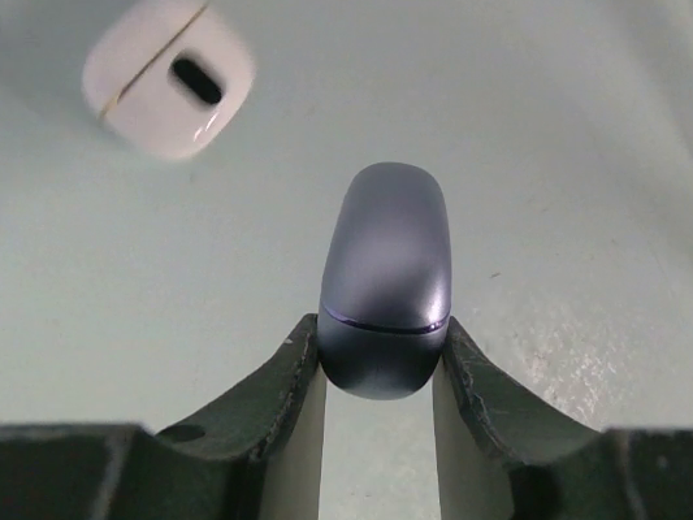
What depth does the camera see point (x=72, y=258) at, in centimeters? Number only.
19.2

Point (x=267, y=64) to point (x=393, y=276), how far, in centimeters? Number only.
14.6

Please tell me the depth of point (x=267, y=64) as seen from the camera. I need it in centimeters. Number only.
22.8

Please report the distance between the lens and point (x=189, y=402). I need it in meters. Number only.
0.210

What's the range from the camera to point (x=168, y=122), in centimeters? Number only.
18.8

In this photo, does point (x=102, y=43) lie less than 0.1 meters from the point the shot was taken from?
No

